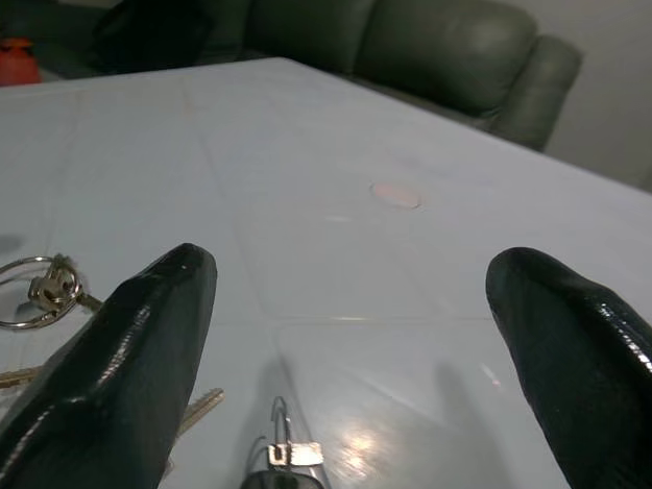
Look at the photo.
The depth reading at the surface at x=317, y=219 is 34.4 centimeters.
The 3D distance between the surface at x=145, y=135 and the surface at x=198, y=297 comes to 36.8 centimeters.
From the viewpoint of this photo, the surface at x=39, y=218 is 26.3 centimeters away.
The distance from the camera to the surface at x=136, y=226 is 27.9 centimeters.
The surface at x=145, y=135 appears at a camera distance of 40.5 centimeters.
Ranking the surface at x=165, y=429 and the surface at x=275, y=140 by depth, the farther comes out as the surface at x=275, y=140.
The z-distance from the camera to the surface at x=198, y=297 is 8.7 centimeters.
